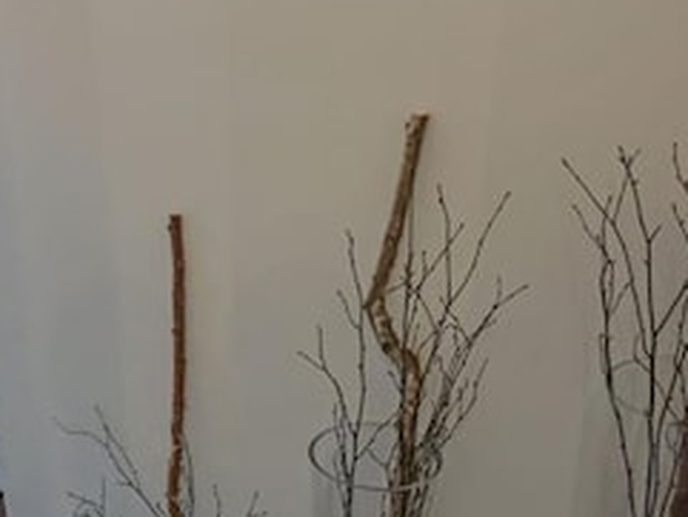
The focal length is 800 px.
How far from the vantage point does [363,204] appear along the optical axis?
4.36ft

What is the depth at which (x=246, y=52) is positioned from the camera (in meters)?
1.32

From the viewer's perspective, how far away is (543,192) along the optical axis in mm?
1251

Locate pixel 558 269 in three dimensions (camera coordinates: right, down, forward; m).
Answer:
(0.30, 0.03, 1.28)

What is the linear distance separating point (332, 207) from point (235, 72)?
10.3 inches

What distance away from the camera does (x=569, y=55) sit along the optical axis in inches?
47.3

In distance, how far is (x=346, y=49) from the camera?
1.28 metres

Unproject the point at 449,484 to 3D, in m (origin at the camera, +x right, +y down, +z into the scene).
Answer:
(0.18, 0.40, 1.43)

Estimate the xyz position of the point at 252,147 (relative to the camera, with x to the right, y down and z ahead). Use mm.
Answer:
(-160, -177, 1360)

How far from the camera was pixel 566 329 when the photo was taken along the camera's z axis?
4.25 feet

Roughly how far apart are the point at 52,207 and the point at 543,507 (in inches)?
40.8

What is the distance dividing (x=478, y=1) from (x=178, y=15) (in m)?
0.46

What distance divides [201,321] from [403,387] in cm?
40

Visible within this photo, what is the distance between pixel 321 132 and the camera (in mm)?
1319

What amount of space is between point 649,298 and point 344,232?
451mm

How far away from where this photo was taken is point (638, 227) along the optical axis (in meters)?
1.23

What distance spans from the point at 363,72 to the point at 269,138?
180mm

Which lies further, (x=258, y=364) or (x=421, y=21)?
(x=258, y=364)

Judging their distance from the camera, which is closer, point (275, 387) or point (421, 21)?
point (421, 21)

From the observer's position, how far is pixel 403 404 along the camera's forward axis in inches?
52.8

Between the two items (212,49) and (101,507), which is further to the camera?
(101,507)
